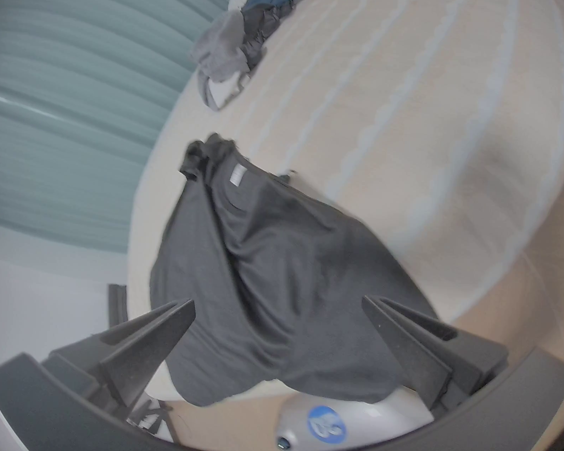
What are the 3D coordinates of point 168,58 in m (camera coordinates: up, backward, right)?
(1.212, -0.871, -0.831)

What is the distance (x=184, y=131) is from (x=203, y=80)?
0.247 metres

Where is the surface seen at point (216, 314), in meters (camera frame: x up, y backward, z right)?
(-0.134, -0.252, -0.095)

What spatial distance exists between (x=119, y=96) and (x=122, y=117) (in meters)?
0.177

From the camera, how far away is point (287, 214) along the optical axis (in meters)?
0.193

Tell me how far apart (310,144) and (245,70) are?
26.2 cm

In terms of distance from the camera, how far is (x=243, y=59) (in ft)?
0.913

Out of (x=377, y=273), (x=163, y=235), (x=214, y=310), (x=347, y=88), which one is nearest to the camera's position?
(x=377, y=273)

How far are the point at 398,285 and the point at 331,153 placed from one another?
13.3 centimetres

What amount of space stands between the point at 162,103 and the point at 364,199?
5.575 feet

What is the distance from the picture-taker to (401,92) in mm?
130

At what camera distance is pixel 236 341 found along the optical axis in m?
0.219

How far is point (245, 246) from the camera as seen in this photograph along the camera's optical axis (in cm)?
23.5

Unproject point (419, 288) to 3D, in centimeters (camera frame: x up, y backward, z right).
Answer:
(-4.7, -11.4, 10.0)

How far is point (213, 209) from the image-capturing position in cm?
29.8

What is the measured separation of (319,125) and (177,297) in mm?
408

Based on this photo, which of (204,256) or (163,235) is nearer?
(204,256)

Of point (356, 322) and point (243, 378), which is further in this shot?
point (243, 378)

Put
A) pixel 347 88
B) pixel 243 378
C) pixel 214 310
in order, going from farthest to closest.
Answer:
pixel 214 310, pixel 243 378, pixel 347 88

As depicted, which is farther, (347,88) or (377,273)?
(347,88)

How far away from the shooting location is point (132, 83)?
0.869 m

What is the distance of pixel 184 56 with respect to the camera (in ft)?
3.009

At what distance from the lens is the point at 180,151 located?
20.49 inches
